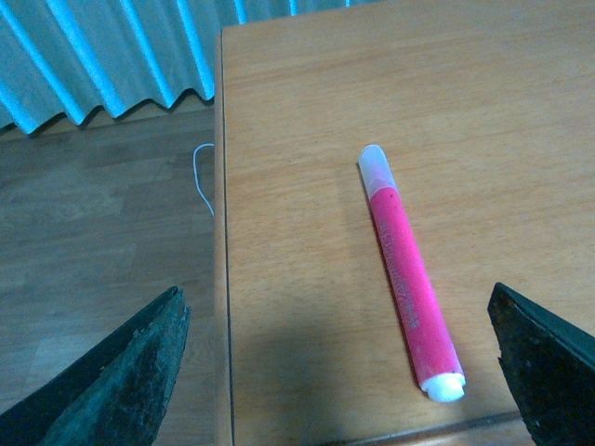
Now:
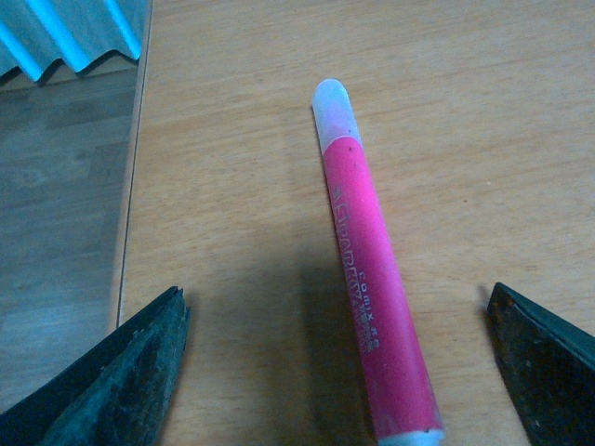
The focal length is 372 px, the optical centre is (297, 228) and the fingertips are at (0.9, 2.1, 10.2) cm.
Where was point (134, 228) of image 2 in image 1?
[232, 249]
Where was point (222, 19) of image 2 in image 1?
[281, 92]
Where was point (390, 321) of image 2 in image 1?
[426, 309]
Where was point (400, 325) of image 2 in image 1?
[433, 311]
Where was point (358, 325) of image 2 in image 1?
[403, 313]
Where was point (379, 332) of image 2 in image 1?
[419, 315]
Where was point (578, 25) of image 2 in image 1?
[556, 105]
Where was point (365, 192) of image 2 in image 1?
[404, 226]
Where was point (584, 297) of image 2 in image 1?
[558, 300]
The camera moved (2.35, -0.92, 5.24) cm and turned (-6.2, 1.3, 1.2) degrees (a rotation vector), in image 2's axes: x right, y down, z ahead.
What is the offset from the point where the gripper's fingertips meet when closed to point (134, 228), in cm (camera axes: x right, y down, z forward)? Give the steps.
In image 1: (232, 249)
Lens distortion: small
With the camera's turn undone = (232, 249) rotated by (6.2, -1.3, -1.2) degrees = (223, 210)
Parallax in x = 223 - 134 = 89 px
Pixels from centre = 223 - 297 = -74 px
Depth = (focal length * move right - pixels from centre * move ahead) / parallax = (372 * 2.35 - (-74) * 5.24) / 89 = (874.2 - (-387.76)) / 89 = 1261.96 / 89 = 14.2 cm
Right of the camera = (x - centre x) * depth / focal length = (134 - 297) * 14.2 / 372 = -6.2 cm
Down from the camera = (y - centre y) * depth / focal length = (228 - 228) * 14.2 / 372 = 0.0 cm
From the fingertips = (right, down, depth) - fingertips = (-6.2, 0.0, 14.2) - (0.9, 2.1, 10.2) = (-7.1, -2.1, 4.0) cm
Between the fingers? no
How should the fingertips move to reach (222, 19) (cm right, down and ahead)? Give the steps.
In image 1: (281, 92)
Lens distortion: small
With the camera's turn undone = (281, 92) rotated by (6.2, -1.3, -1.2) degrees = (268, 45)
Parallax in x = 268 - 222 = 46 px
Pixels from centre = 268 - 297 = -29 px
Depth = (focal length * move right - pixels from centre * move ahead) / parallax = (372 * 2.35 - (-29) * 5.24) / 46 = (874.2 - (-151.96)) / 46 = 1026.16 / 46 = 22.3 cm
Right of the camera ≈ -4.5 cm
Down from the camera ≈ -12.7 cm
From the fingertips = (right, down, depth) - fingertips = (-4.5, -12.7, 22.3) - (0.9, 2.1, 10.2) = (-5.4, -14.8, 12.1) cm
Between the fingers? no
